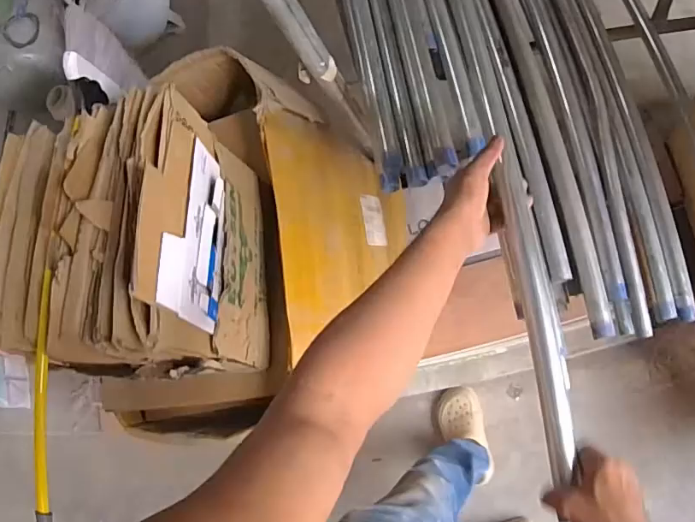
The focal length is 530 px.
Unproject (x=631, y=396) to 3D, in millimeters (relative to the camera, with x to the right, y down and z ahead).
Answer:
(762, 389, 1252)

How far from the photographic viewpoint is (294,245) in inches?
33.98

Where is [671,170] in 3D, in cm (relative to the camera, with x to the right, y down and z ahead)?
(78.2, -20.8, 108.6)

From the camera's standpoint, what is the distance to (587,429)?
53.35 inches

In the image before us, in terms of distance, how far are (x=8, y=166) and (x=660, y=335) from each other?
1488 millimetres

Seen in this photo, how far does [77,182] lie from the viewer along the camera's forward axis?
638 millimetres

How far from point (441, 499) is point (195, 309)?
0.519m

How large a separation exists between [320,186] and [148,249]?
45.0cm

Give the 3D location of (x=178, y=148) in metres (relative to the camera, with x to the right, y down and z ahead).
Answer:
(-0.221, -0.141, 0.643)

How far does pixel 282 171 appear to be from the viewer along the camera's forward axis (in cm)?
88.4

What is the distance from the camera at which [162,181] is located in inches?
23.49

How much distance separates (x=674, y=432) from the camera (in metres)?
1.179

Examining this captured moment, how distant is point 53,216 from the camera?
2.146 feet

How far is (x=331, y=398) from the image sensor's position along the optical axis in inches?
15.73

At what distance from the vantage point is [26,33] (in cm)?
143.0
